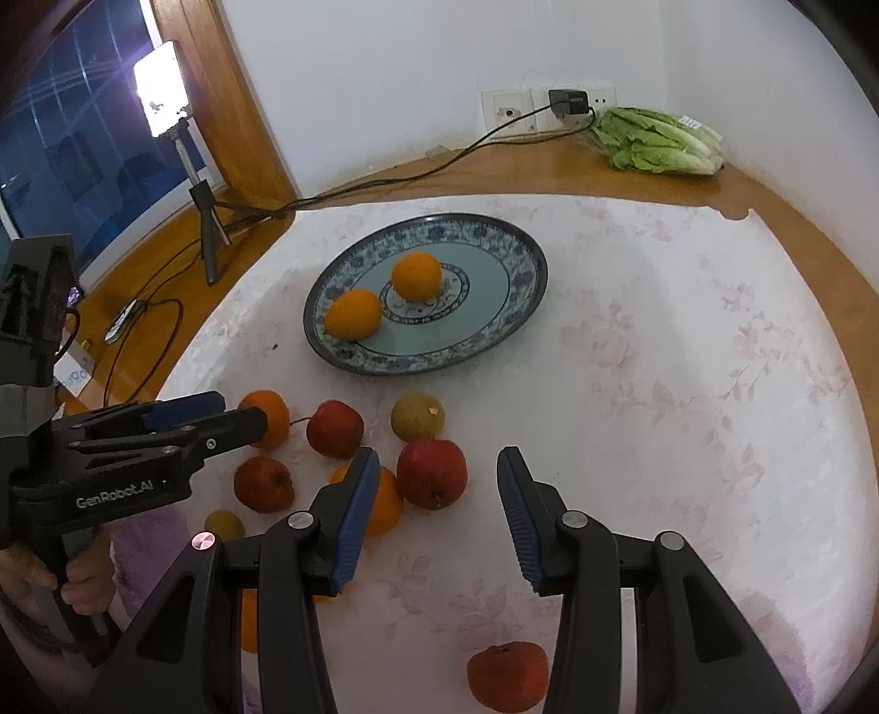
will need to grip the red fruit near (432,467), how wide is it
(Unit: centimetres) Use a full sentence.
The red fruit near (432,467) is roughly 3.0 centimetres across.

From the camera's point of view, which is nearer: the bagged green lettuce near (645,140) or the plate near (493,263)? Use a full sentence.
Looking at the bagged green lettuce near (645,140) and the plate near (493,263), what sits nearer the lens is the plate.

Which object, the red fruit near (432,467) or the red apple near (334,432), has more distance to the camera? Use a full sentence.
Of the red fruit near (432,467) and the red apple near (334,432), the one sitting further away is the red apple.

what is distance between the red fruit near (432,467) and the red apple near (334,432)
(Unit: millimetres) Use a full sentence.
A straight line from the red fruit near (432,467) to the red apple near (334,432) would be 55 millimetres long.

